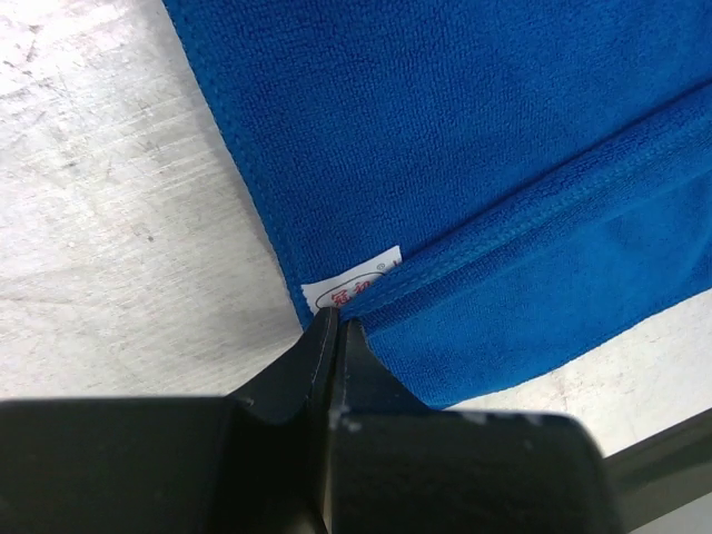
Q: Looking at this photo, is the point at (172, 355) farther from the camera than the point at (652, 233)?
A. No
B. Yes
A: A. No
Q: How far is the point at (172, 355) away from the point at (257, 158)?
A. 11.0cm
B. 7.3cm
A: B. 7.3cm
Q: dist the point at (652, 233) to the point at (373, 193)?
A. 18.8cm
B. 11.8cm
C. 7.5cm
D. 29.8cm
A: B. 11.8cm
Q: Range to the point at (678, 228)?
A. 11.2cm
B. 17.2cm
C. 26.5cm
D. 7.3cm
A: B. 17.2cm
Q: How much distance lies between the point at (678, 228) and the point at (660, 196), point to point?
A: 2.3cm
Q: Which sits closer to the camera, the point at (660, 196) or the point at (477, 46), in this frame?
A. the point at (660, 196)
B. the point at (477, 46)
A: B. the point at (477, 46)
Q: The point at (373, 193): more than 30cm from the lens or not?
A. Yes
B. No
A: B. No
